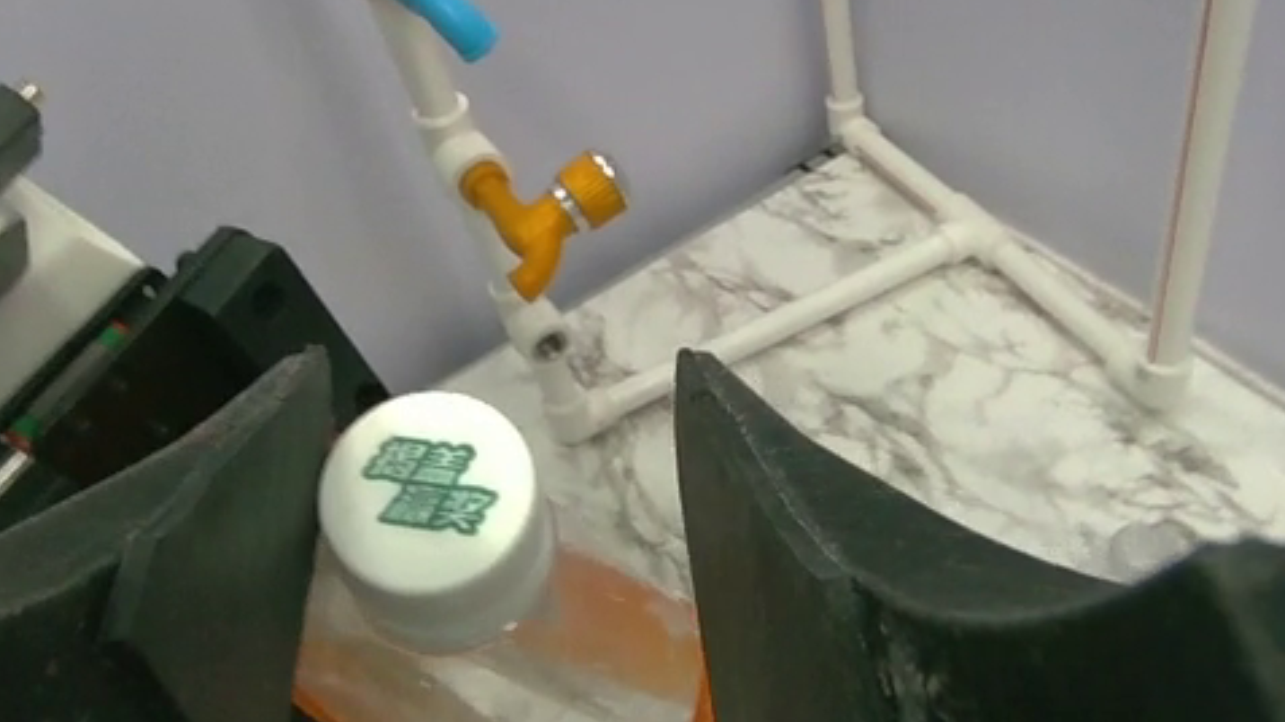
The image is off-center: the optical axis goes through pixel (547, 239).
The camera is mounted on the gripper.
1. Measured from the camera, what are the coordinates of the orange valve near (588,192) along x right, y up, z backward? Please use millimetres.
(22, 25, -559)
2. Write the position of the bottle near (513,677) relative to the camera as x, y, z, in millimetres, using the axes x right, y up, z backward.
(-6, -72, -173)
